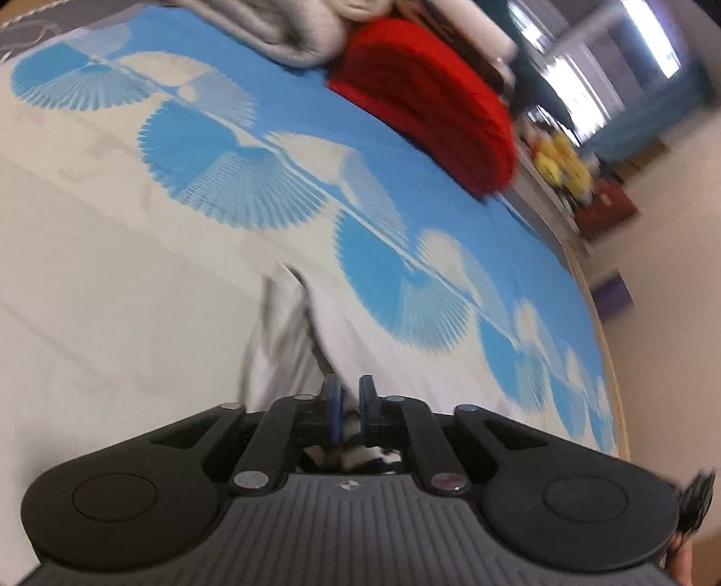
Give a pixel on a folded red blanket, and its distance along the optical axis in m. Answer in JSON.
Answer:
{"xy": [428, 95], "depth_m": 0.656}

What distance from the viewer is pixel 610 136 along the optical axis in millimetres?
1424

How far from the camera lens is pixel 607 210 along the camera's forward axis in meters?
1.32

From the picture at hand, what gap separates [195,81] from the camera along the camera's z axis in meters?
0.40

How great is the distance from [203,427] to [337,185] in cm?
45.5

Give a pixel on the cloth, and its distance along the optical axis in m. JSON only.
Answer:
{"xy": [289, 343], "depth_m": 0.312}

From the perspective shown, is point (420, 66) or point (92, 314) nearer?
point (92, 314)

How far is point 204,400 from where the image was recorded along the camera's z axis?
0.24 metres

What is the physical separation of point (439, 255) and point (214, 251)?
0.41m

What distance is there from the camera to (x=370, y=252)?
0.46 meters

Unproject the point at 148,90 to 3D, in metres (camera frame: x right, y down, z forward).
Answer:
(-0.286, -0.294, 0.332)

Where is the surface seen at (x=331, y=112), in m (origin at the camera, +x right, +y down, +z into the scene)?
(-0.044, -0.383, 0.601)

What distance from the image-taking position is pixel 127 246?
0.25 m

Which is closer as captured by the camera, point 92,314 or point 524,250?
point 92,314

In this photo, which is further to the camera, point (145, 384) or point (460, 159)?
point (460, 159)

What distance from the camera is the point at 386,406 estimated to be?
105 mm

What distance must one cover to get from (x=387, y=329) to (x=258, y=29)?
69.0cm

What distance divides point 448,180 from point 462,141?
4.56 inches

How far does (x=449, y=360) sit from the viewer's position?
1.505 feet
